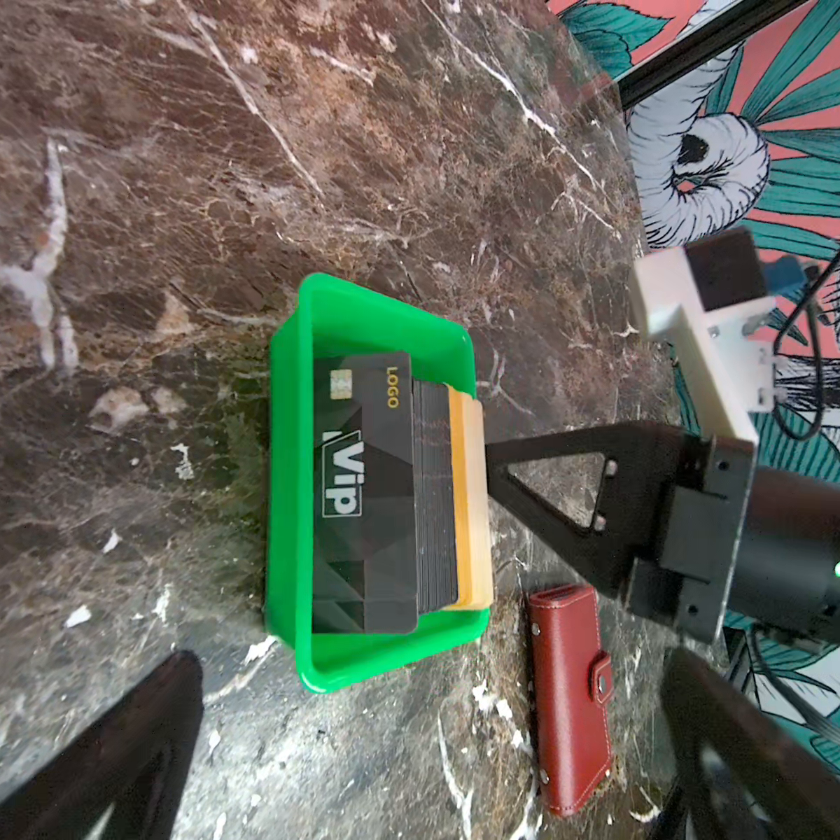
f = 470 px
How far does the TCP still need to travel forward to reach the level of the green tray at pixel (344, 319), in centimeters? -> 12cm
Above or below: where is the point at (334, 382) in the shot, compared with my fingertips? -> above
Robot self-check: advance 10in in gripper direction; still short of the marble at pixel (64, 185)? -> no
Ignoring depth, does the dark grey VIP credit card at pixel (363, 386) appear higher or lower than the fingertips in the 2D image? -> higher
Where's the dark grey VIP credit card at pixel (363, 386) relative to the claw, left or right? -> left
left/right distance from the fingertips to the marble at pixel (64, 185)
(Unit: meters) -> 0.12m left
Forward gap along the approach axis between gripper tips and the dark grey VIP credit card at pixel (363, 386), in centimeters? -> 10cm
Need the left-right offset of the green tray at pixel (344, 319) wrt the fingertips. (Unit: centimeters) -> 3cm left
